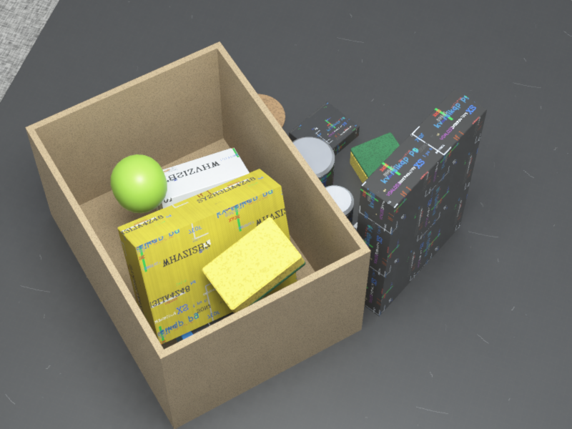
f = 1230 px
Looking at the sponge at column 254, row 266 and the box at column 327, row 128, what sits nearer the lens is the sponge.
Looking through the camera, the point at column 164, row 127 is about 1.82 m away.
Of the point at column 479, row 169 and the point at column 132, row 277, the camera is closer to the point at column 132, row 277.
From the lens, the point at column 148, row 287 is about 1.60 m away.
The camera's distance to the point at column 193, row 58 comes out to 1.73 m.
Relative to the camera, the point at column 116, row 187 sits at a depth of 1.67 m.
